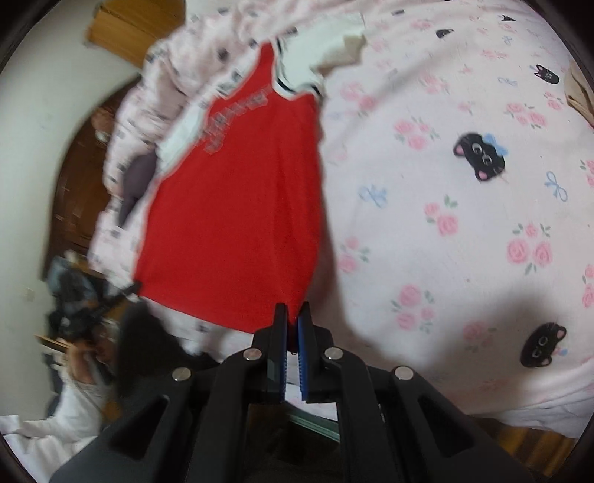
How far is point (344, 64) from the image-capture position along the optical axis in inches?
7.38

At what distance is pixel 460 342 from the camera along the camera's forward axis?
0.083 metres

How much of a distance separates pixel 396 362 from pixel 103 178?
69.93 inches

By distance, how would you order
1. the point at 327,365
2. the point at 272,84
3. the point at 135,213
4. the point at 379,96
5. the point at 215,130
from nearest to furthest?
1. the point at 327,365
2. the point at 379,96
3. the point at 272,84
4. the point at 215,130
5. the point at 135,213

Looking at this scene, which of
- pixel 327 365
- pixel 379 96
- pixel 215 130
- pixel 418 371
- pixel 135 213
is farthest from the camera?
pixel 135 213

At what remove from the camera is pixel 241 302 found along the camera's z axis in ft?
0.572

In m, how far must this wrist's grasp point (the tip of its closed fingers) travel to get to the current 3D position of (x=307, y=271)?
0.025

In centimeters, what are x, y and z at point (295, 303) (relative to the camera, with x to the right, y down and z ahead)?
(0.3, 3.2, 13.0)

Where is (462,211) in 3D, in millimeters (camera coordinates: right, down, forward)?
(85, -19, 89)

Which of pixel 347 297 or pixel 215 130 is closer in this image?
pixel 347 297

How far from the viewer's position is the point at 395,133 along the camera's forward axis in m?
0.123

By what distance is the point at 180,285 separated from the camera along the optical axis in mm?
239

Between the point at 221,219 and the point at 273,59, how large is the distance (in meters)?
0.289

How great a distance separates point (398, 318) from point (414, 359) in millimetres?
26

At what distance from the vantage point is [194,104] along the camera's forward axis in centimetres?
50.2

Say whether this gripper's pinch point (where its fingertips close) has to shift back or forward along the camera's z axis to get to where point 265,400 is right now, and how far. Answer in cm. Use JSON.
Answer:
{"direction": "back", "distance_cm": 6.3}

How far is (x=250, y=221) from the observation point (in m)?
0.187

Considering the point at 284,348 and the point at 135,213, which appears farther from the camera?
the point at 135,213

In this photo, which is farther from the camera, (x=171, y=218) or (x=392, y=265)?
(x=171, y=218)

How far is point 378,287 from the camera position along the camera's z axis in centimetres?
11.7

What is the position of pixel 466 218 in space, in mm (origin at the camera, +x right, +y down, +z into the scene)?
(86, -15, 87)

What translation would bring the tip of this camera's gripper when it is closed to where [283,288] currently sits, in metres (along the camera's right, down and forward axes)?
(-0.006, -0.012, 0.012)

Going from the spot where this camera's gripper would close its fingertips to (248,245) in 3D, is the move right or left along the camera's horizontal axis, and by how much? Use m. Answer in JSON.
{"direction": "left", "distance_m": 0.035}

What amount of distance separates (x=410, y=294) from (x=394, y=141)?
3.68 inches

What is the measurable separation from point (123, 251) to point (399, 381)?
26.08 inches

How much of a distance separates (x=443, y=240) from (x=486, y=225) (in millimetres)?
25

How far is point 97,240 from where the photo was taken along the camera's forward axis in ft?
2.386
